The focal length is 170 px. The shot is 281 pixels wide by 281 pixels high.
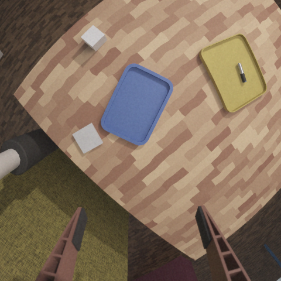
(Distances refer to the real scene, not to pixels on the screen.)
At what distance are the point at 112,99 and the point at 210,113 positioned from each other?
0.207 m

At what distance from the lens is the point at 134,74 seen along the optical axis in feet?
1.067

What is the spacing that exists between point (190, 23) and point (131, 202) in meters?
0.427

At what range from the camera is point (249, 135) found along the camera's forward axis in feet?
1.206

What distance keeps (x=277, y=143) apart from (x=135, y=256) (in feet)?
5.327

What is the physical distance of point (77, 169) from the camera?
987 millimetres

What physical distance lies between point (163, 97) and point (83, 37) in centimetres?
19.5

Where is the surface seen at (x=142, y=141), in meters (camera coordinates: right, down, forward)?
(0.004, 0.002, 0.349)

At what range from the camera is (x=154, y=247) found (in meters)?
1.434

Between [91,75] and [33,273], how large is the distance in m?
0.544

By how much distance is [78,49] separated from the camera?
1.015ft

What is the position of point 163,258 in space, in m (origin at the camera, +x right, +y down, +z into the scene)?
(0.233, 1.199, 1.479)

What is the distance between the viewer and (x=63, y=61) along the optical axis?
0.313 metres

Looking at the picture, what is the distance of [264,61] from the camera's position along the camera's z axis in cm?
32.8

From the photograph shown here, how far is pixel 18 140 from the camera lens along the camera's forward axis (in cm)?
33.8

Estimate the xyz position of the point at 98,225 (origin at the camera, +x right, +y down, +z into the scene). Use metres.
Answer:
(-0.199, 0.408, 0.749)

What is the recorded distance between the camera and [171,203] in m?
0.396
